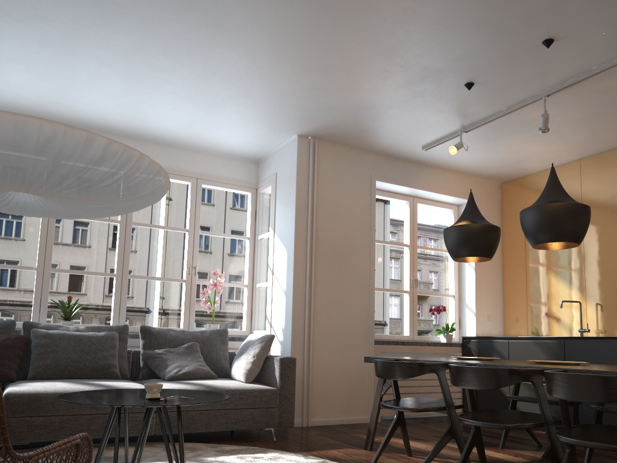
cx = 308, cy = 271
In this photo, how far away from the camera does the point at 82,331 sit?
443 cm

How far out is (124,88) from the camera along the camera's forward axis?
14.3 ft

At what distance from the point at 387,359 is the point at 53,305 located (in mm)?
57333

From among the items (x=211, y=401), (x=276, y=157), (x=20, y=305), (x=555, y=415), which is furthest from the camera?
(x=20, y=305)

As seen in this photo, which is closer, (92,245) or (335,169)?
(335,169)

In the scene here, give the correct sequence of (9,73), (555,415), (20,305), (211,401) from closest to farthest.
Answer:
(211,401) < (9,73) < (555,415) < (20,305)

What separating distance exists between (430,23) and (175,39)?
1.70 metres

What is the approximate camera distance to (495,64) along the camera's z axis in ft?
12.6

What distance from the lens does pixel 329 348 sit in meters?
5.16

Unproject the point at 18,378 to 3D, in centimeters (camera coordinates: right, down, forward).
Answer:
(-220, 81, 406)

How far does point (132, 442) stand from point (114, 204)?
2.01 meters

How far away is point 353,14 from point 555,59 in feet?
5.01

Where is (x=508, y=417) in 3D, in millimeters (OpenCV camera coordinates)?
(1074, 782, 2856)

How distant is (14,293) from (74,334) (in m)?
56.8

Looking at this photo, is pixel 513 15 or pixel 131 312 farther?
pixel 131 312

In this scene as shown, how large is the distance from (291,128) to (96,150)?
9.76ft

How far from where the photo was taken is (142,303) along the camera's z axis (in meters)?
55.9

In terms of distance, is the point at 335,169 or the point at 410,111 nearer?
the point at 410,111

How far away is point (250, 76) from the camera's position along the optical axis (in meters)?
4.11

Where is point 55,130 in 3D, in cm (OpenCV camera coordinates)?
(-104, -58, 219)

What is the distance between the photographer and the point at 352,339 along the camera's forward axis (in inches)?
209

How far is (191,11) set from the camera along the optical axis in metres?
3.32

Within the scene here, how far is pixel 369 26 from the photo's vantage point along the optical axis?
3.42m
